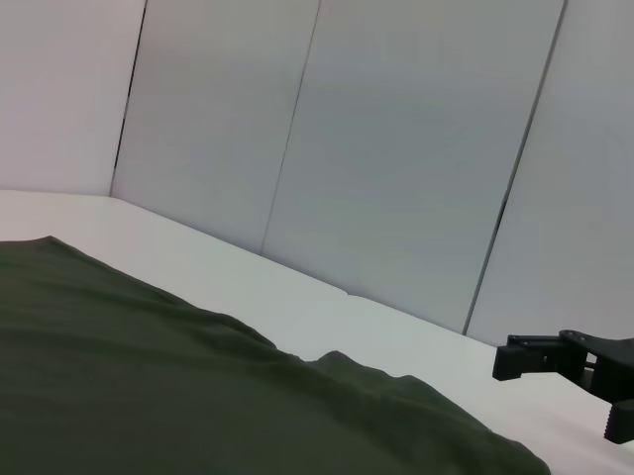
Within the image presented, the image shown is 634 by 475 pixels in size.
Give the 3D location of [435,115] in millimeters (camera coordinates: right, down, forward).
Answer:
(183, -185, 885)

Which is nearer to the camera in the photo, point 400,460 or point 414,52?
point 400,460

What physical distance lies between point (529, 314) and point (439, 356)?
0.551 ft

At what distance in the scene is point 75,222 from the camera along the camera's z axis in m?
0.956

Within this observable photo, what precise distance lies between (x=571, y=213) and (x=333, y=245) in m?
0.358

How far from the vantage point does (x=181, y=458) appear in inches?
15.42

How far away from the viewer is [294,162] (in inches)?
39.89

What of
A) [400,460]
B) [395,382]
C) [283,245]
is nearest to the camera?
[400,460]

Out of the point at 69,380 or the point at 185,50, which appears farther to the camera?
the point at 185,50

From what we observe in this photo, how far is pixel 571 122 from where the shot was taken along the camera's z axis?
793 millimetres

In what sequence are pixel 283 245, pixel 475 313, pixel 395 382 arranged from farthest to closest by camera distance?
1. pixel 283 245
2. pixel 475 313
3. pixel 395 382

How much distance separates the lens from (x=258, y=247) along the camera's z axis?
3.475ft

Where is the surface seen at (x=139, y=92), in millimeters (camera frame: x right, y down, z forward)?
(-333, -291, 1183)

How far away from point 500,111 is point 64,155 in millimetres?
765

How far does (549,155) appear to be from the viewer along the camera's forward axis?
0.807m

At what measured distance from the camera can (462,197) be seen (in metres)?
0.869

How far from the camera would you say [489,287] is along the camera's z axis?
2.795 feet

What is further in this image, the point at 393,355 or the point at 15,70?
the point at 15,70

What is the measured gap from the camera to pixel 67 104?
3.582 ft

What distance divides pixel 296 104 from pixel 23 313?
1.934 feet

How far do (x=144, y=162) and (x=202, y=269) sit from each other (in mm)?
408

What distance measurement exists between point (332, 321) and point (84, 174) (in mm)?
640

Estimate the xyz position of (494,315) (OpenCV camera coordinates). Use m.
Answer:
(0.258, 0.103, 0.850)
